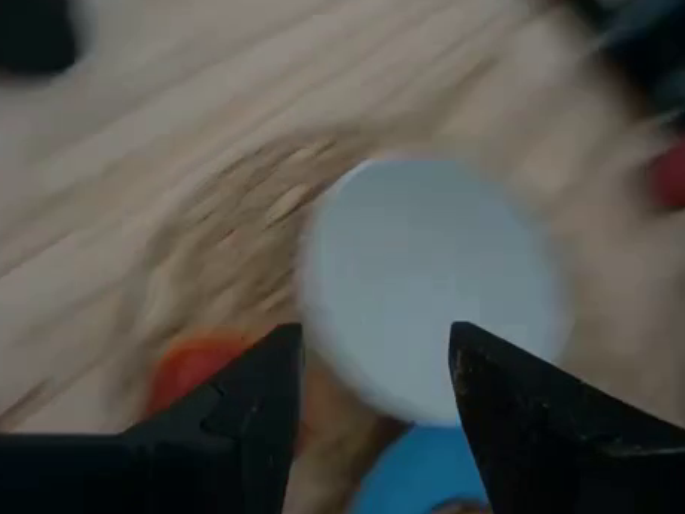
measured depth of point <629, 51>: 509 millimeters
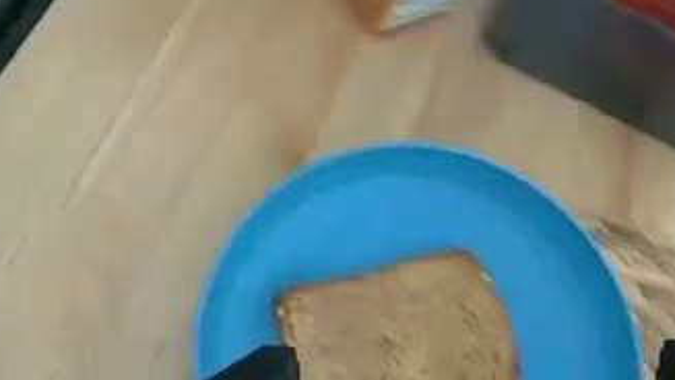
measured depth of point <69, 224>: 311 millimeters
